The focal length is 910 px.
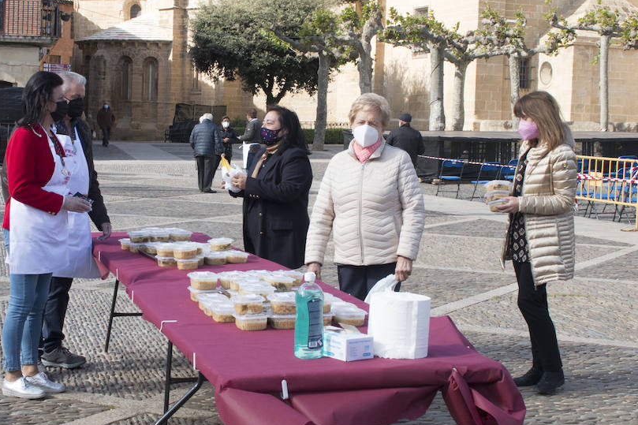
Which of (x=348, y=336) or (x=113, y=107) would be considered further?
(x=113, y=107)

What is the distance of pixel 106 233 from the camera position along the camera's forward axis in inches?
231

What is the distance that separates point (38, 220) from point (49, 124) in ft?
1.73

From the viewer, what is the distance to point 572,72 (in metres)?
34.5

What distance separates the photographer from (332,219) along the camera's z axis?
5.11 metres

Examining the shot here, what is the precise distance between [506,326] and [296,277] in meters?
3.28

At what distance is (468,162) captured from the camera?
19.1m

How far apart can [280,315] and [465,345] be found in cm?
74

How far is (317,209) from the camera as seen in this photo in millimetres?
5120

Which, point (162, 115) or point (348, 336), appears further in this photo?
point (162, 115)

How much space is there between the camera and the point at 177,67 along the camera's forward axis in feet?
160

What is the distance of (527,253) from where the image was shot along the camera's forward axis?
544cm

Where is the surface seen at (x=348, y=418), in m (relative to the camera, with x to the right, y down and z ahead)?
(0.10, 0.69, 3.08)

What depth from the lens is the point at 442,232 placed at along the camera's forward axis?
1323 centimetres

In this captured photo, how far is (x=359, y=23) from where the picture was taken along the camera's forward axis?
101 ft

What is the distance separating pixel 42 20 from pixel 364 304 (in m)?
27.1

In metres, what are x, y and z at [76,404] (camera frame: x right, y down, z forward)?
(-1.33, 1.06, 4.94)

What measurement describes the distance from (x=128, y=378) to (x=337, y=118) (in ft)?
142

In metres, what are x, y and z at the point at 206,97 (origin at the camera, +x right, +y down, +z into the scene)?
(-6.17, -6.31, 49.25)

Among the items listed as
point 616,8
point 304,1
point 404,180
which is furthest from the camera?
point 304,1

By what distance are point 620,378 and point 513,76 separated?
25524 millimetres

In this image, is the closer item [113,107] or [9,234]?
[9,234]

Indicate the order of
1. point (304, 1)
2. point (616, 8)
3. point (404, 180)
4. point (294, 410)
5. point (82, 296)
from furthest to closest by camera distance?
point (304, 1) > point (616, 8) > point (82, 296) > point (404, 180) > point (294, 410)
